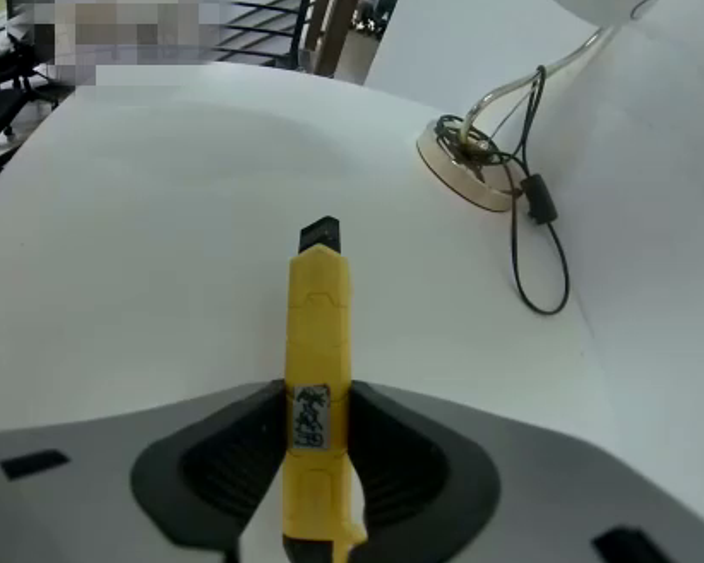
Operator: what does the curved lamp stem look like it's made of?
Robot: Shiny metal
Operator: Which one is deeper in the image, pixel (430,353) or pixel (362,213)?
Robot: Pixel (362,213).
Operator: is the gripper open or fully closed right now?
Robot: Partly open, jaws closed around an object
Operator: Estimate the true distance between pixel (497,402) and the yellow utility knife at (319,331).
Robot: 15.7 cm.
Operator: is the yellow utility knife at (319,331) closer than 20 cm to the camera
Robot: Yes.
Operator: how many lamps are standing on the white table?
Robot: There is one lamp on the table.
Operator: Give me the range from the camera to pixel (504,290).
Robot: 23.4 cm.
